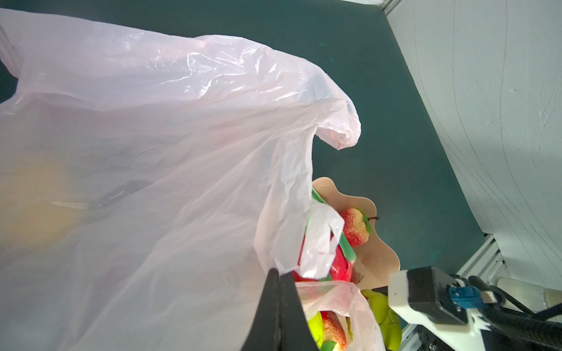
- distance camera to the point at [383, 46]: 0.564 m
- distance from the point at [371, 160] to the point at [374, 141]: 0.050 m
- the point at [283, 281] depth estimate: 0.084 m
